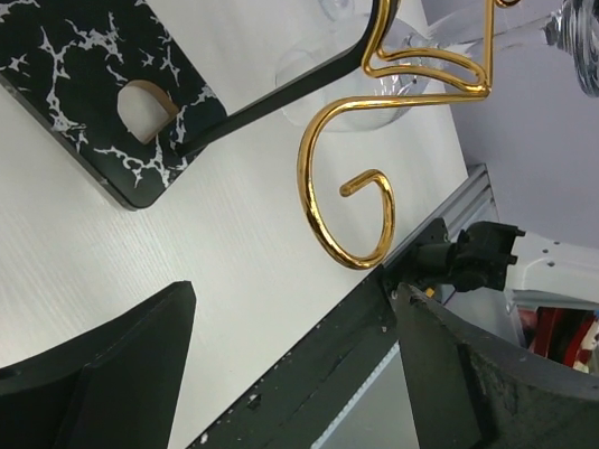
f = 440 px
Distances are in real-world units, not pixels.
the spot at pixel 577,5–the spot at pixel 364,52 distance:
10.8 cm
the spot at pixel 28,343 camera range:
31.8 cm
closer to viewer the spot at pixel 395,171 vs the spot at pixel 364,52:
the spot at pixel 364,52
